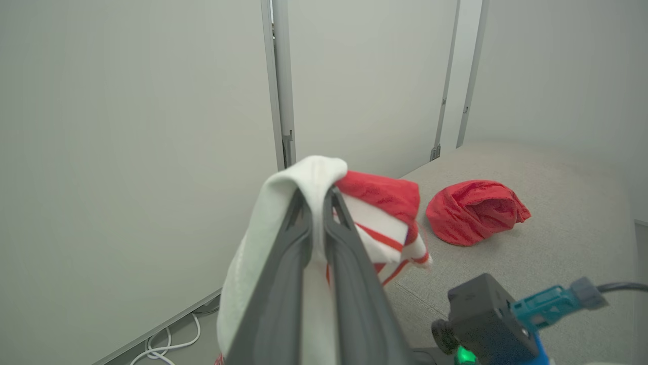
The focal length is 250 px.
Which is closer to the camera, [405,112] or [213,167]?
[213,167]

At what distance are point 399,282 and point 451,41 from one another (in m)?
1.35

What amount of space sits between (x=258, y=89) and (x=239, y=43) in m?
0.11

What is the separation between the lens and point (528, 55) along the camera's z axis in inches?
42.21

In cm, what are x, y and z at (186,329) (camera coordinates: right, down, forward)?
(-40.4, 45.3, 70.6)

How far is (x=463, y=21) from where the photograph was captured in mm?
1237

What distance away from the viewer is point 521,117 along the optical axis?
1167 mm

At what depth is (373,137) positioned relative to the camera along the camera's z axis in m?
1.06

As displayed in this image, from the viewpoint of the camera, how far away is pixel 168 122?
1.738 feet

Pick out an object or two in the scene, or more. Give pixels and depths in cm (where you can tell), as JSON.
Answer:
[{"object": "plain red garment", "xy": [476, 211], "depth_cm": 45.3}, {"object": "seat", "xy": [557, 243], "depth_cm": 45.2}, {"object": "white fabric", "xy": [262, 238]}]

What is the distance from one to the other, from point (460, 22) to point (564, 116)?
0.67 m

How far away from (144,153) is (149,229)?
179 millimetres

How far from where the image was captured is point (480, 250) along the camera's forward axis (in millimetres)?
445

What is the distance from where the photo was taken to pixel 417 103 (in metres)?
1.24

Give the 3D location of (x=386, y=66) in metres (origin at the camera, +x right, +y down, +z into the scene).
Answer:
(0.249, -0.431, 0.981)

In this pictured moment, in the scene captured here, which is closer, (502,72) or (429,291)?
(429,291)

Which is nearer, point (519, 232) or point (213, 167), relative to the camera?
point (519, 232)

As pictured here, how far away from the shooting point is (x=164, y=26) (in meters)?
0.48
